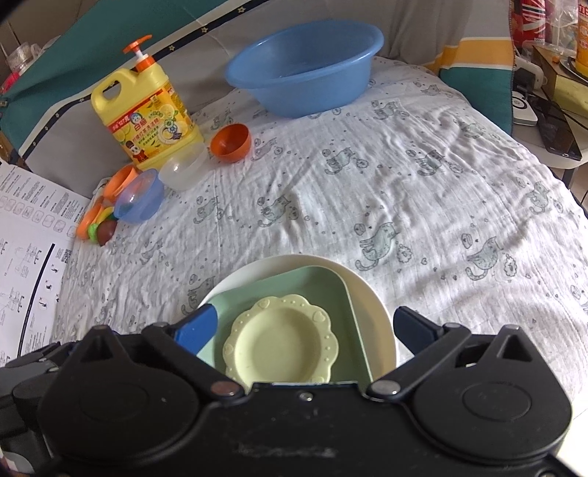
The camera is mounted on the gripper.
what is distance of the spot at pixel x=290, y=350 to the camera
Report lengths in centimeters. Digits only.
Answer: 20.8
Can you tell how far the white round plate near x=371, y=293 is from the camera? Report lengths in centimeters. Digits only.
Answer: 20.0
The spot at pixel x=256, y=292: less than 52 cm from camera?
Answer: Yes
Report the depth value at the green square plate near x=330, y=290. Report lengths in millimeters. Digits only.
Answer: 221
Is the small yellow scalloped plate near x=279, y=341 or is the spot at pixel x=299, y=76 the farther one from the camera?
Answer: spot at pixel x=299, y=76
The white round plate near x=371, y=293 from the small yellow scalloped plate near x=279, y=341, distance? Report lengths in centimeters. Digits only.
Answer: 8.5
